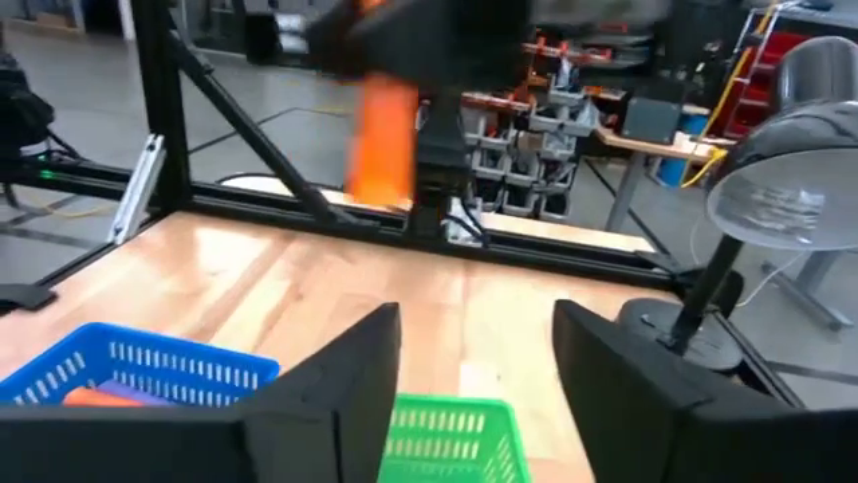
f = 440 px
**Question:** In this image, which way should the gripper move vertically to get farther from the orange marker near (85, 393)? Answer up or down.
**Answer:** Up.

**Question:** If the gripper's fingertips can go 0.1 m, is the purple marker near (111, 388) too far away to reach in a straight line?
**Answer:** Yes.

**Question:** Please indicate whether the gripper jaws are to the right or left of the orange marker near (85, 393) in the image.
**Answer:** Right.

